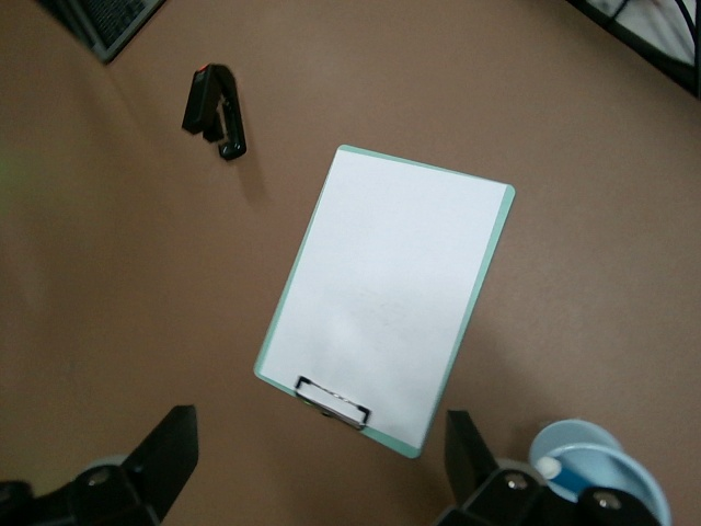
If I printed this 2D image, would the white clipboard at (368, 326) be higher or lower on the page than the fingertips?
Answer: The white clipboard at (368, 326) is higher in the 2D image.
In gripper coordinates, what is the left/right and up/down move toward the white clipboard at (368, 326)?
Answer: You'd move 3.1 centimeters right and 4.7 centimeters down.
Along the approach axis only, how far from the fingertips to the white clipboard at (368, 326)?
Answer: Estimated 31.6 centimeters.
